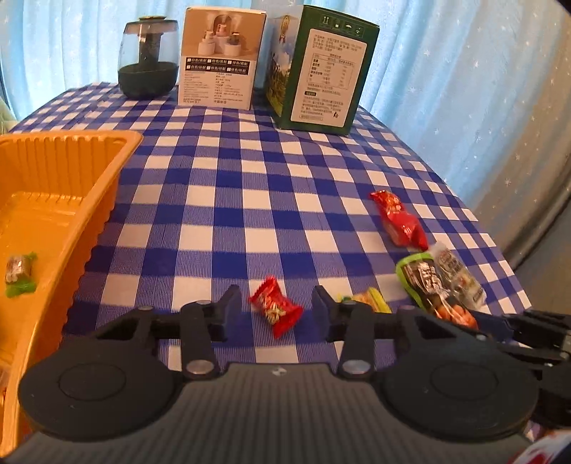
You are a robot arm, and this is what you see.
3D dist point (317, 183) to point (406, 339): 25.3 centimeters
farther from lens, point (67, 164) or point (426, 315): Point (67, 164)
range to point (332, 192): 30.2 centimeters
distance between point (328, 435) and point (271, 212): 22.7 centimeters
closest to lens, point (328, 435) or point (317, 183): Point (328, 435)
